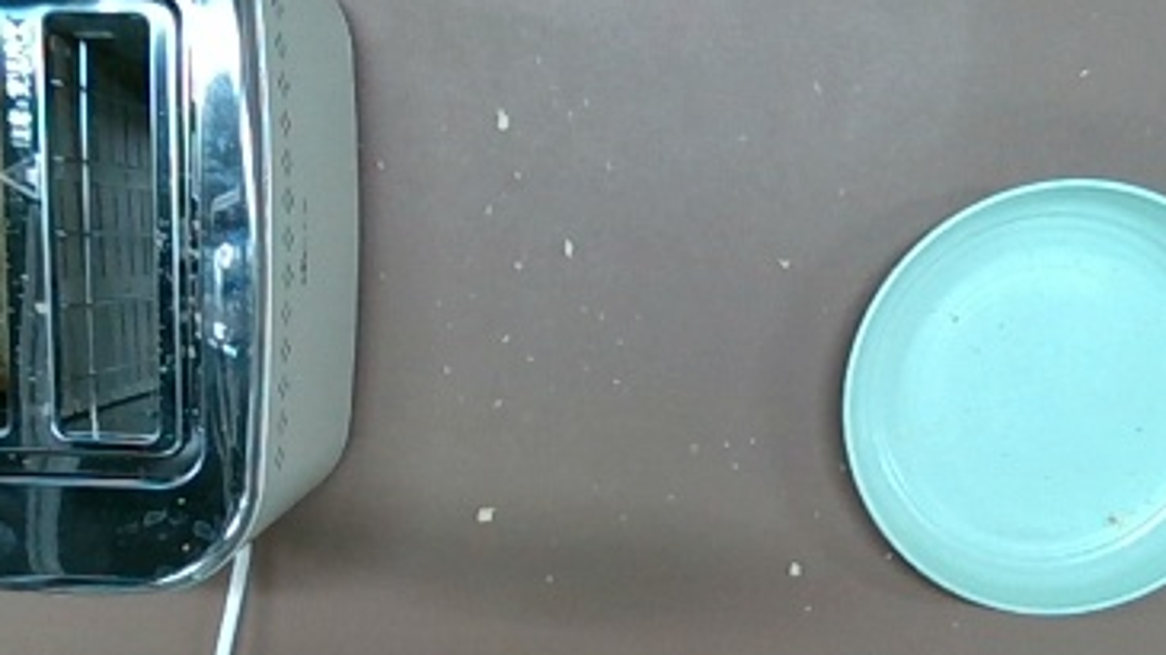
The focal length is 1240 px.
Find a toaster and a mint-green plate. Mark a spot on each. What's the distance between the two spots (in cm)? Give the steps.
Toaster: at (161, 49), depth ≈ 39.0 cm
Mint-green plate: at (1068, 359), depth ≈ 56.8 cm
Gap across the image ≈ 37.2 cm
Depth gap = 56.8 − 39.0 = 17.8 cm
Total distance = √(gap across the image² + depth gap²) = √(37.2² + 17.8²) = 41.2 cm
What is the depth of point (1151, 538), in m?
0.576
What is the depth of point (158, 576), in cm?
42.3
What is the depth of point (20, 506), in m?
0.418
